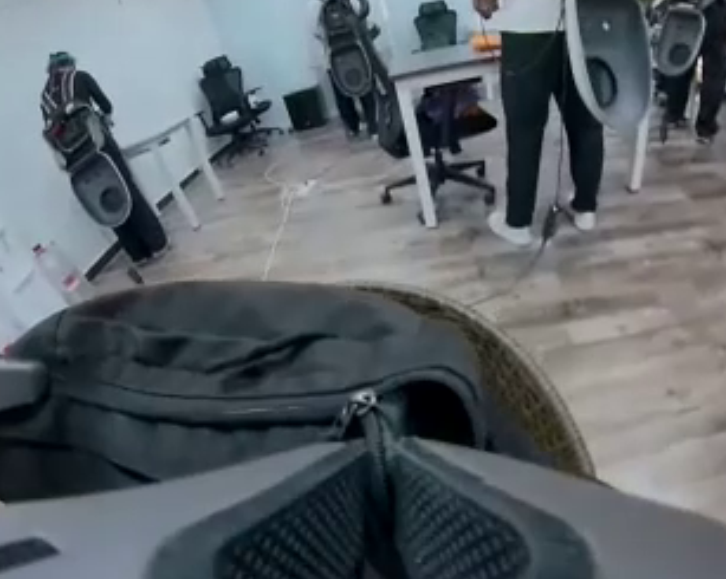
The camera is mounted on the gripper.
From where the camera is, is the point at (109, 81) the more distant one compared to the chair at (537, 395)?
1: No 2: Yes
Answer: 2: Yes
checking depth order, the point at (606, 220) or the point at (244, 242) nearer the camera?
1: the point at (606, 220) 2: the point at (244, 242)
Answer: 1: the point at (606, 220)
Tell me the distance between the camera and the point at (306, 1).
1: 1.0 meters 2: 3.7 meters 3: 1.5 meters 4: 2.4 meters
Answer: 2: 3.7 meters
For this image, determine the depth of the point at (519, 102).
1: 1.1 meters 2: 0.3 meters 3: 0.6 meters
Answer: 1: 1.1 meters
